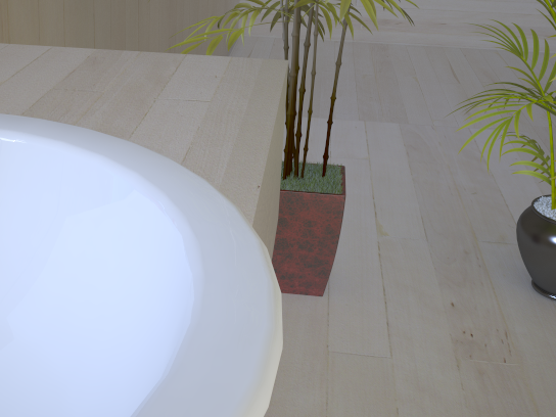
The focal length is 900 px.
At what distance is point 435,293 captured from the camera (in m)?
2.18

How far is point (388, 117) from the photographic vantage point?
178 inches

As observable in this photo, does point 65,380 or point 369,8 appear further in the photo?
point 369,8

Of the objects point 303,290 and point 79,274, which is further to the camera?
point 303,290

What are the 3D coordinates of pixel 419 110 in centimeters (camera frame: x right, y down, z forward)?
(71, -49, 465)

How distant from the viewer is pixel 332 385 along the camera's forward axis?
178 centimetres

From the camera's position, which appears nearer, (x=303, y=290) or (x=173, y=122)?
(x=173, y=122)

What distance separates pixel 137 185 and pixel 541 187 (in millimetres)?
2526

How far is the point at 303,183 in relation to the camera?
6.74 feet

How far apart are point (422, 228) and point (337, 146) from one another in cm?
71

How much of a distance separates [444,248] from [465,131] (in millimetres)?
1113

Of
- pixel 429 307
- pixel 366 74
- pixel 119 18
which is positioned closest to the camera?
pixel 429 307

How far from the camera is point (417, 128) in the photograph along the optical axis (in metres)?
3.44

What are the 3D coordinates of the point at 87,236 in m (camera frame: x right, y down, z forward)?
(-0.12, 0.02, 0.58)

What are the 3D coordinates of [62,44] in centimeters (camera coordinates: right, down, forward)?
(-47, -36, 196)

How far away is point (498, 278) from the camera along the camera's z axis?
2.28 m

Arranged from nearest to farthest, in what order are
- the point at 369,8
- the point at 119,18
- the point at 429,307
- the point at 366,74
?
1. the point at 369,8
2. the point at 429,307
3. the point at 119,18
4. the point at 366,74

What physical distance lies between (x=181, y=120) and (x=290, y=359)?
1.22 meters

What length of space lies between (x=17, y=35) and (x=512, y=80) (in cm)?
417

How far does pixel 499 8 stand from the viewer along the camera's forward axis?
6.05 metres

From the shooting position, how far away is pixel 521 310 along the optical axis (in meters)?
2.13

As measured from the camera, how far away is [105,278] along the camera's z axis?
55 cm

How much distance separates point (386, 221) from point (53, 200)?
202 cm
